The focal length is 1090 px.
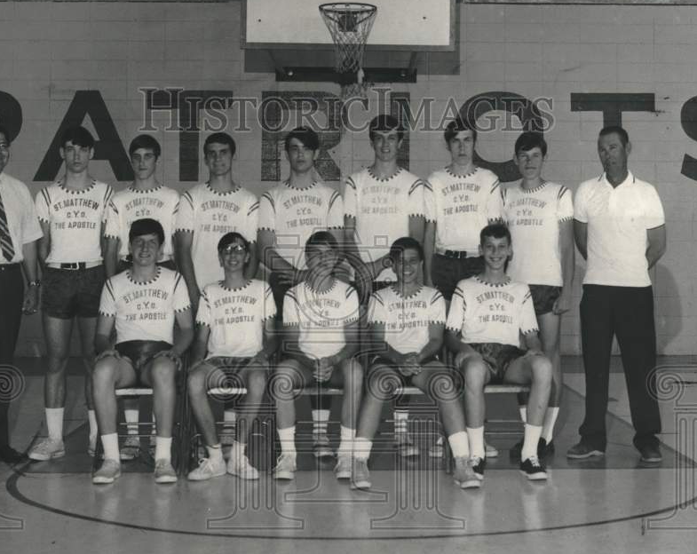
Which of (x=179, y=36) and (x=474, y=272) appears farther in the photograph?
(x=179, y=36)

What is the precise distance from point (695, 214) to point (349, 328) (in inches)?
224

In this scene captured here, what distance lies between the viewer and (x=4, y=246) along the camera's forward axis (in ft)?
18.1

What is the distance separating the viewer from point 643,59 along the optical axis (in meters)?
9.94

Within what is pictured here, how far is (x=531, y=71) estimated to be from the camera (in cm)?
991

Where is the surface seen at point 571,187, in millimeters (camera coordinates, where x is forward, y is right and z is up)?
(9855, 2010, 804)

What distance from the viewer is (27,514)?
4586 millimetres

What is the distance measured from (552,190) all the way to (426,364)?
1.20 m

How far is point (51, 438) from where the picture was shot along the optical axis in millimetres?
5677

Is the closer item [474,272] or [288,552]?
[288,552]

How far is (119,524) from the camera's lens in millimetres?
4407

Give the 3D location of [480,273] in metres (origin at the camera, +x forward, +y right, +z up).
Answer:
(5.53, 0.67, 0.02)

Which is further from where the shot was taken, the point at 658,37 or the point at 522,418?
the point at 658,37

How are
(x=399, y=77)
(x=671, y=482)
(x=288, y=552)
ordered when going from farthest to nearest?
(x=399, y=77) > (x=671, y=482) > (x=288, y=552)

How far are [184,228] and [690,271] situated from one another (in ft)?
19.3

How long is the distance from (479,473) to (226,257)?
1583 millimetres

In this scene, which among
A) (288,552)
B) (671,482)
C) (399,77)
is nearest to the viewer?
(288,552)

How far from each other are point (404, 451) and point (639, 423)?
1233 millimetres

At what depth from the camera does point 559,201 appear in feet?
18.6

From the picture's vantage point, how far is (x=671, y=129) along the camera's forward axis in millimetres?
9963

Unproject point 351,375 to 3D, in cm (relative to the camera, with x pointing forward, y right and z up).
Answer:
(508, 1, -46)

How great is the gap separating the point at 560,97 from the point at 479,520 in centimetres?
621

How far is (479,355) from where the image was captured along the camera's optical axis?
5.19 meters
